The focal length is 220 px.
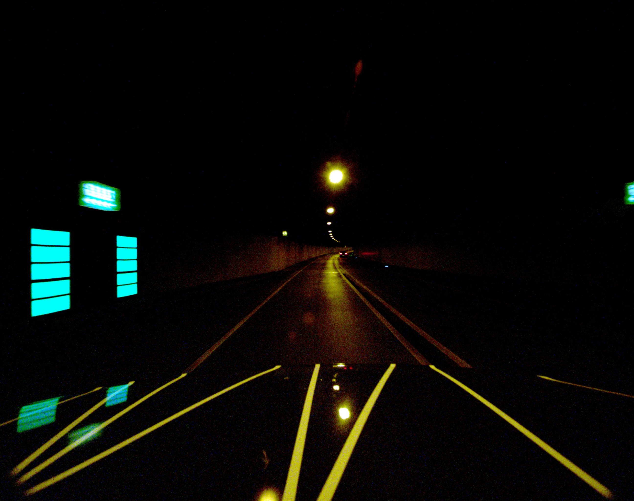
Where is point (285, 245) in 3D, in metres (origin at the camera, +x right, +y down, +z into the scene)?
(-2.85, -0.62, 19.44)

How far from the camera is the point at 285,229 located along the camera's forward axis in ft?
63.6

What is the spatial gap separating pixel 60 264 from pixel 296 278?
1042cm

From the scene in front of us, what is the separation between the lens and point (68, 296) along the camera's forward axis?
5.07 m

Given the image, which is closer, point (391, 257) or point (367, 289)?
point (367, 289)

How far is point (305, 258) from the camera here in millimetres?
34508

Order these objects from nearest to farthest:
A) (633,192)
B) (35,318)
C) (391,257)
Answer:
(35,318), (633,192), (391,257)

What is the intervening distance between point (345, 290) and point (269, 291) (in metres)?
3.28

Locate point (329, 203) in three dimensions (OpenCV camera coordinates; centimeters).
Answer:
(74, -335, 1510)

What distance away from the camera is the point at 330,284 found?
10.8 metres

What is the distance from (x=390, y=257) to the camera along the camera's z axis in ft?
69.2

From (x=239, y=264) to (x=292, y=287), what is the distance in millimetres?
3634

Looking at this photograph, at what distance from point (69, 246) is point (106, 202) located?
125 centimetres

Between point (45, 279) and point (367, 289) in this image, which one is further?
point (367, 289)

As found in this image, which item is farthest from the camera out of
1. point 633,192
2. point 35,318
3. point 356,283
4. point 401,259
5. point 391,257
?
point 391,257

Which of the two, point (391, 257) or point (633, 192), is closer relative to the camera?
point (633, 192)

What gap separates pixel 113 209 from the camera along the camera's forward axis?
553cm

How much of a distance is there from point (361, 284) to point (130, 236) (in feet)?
28.4

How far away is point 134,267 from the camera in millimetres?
6845

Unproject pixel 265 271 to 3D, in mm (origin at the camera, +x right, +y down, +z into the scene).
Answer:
(-3532, 1258, 14817)

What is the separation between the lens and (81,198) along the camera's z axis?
17.6 ft

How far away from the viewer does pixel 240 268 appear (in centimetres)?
1220

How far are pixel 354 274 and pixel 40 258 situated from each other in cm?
1295
